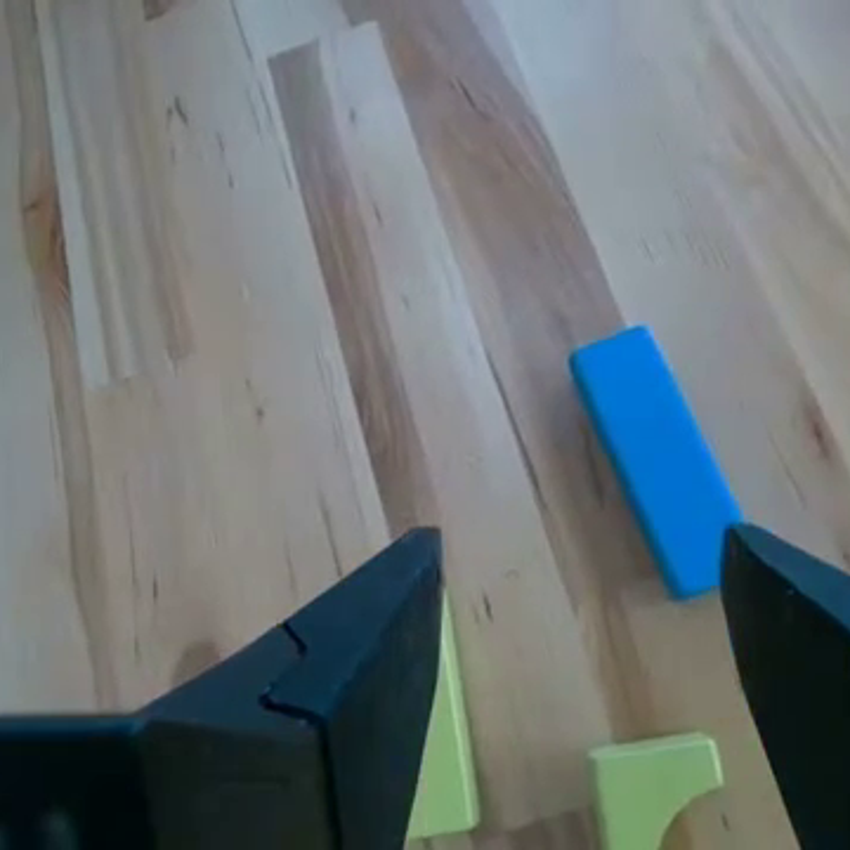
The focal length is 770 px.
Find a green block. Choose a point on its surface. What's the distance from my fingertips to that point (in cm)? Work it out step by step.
Where the fingertips would meet: pixel (586, 558), depth ≈ 10.9 cm
Green block: pixel (652, 775), depth ≈ 19.3 cm
Forward = object depth - fingertip depth = 19.3 - 10.9 = 8.4 cm
Right of the fingertips ≈ 2.5 cm
Down from the fingertips ≈ 7.0 cm
Total distance = √(forward² + right² + down²) = √(8.4² + 2.5² + 7.0²) = 11.2 cm
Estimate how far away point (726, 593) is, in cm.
10.3
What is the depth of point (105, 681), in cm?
22.3
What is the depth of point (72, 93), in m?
0.293
